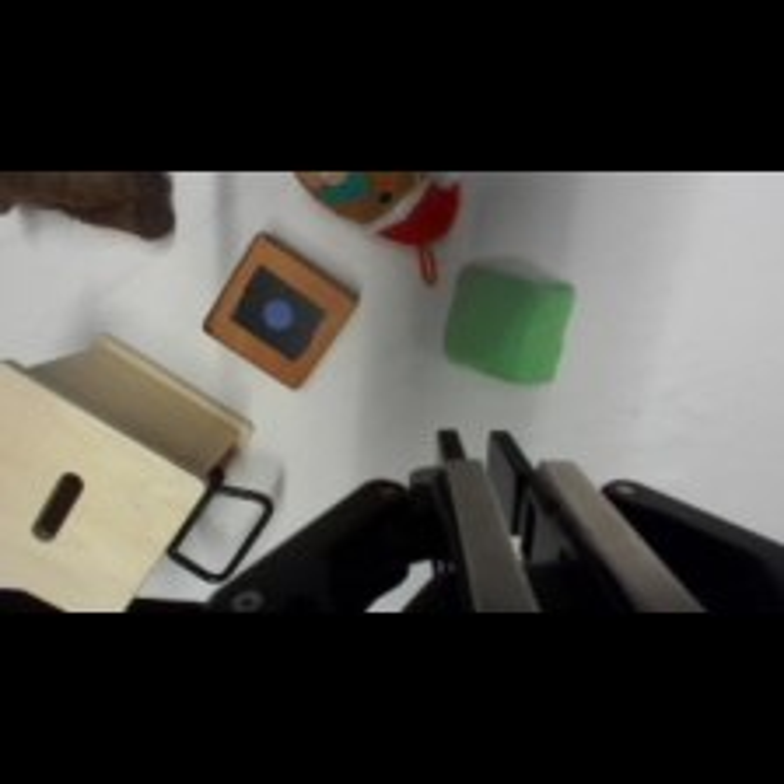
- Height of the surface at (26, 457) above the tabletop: 0.105 meters.
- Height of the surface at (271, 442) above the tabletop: 0.000 meters.
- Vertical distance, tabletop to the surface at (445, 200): 0.055 meters.
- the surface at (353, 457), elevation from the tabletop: 0.000 meters.
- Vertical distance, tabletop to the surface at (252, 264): 0.037 meters.
